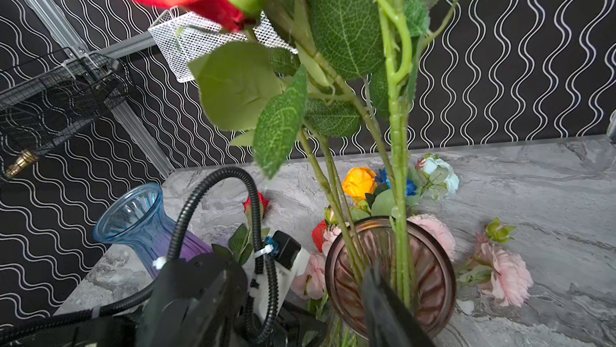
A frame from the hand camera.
If the brown vase stays perfectly still, does the gripper have to move to the right to line up with it?
=> Yes.
would the pink bloom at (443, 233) travel farther from the camera or closer to it on its way to the brown vase?
=> closer
State which way the pink bloom must move sideways for it to be horizontally centred in the photo.
=> left
